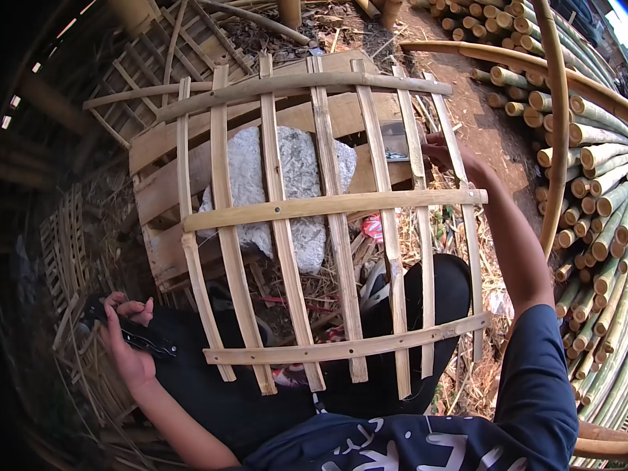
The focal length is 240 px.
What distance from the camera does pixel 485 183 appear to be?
1.031ft

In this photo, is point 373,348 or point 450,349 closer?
point 373,348

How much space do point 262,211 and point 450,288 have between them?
0.299 meters

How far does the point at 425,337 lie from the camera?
298 mm

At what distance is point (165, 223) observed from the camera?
416 mm

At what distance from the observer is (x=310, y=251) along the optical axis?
1.044ft

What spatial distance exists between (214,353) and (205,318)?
0.052 meters

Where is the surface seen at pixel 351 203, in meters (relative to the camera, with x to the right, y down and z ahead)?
(0.048, -0.041, 0.307)

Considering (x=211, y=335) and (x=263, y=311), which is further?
(x=263, y=311)

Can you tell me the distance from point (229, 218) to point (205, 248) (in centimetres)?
11.8

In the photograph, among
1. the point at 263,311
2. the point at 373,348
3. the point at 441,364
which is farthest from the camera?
the point at 263,311

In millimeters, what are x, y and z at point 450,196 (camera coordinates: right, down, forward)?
(200, -60, 311)

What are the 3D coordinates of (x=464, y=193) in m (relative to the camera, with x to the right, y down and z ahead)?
(0.228, -0.066, 0.314)

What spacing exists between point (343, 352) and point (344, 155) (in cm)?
27.4

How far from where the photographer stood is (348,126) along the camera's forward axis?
42.5cm

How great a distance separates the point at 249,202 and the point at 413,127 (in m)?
0.268

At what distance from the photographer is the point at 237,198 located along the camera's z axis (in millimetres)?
318

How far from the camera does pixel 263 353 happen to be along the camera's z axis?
29.7 centimetres

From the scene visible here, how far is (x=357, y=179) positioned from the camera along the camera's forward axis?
0.429 m

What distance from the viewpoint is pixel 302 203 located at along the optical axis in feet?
1.001

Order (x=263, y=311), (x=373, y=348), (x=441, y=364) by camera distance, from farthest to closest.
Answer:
(x=263, y=311) > (x=441, y=364) > (x=373, y=348)

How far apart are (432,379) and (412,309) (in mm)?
155
